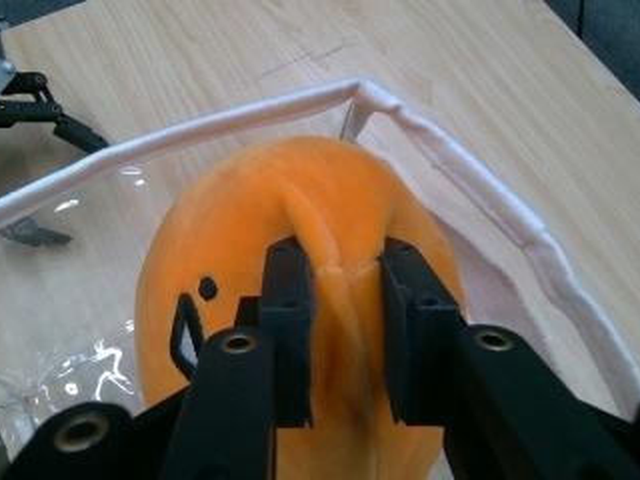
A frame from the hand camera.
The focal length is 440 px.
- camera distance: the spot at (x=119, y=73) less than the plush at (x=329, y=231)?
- no
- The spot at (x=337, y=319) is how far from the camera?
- 8.8 cm
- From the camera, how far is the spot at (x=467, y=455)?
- 6.9 cm
